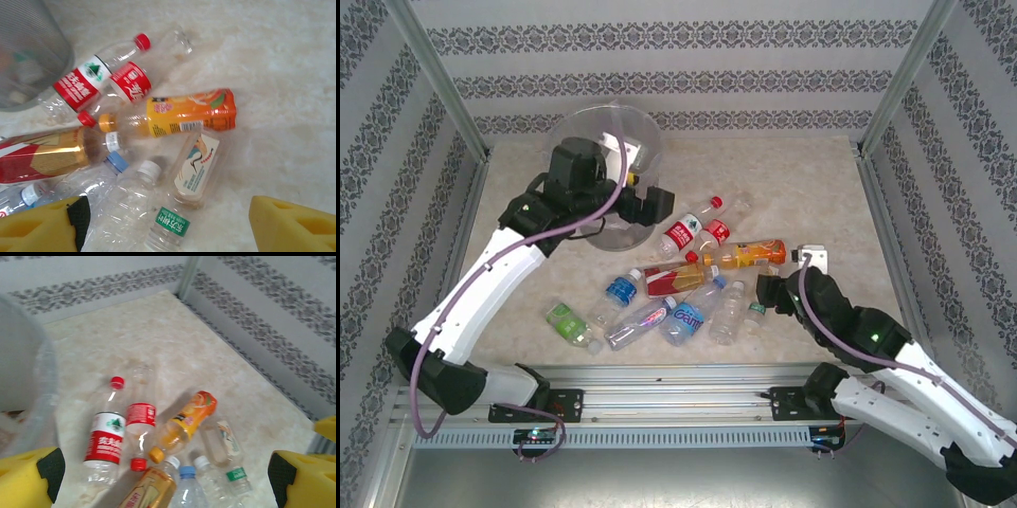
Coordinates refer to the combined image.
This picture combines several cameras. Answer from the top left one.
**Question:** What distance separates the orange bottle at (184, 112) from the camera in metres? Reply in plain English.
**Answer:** That's 0.287 m.

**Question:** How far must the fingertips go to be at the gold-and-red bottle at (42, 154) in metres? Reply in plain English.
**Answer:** I estimate 0.254 m.

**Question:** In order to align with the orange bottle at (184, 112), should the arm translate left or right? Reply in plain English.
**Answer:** Pretty sure it's right.

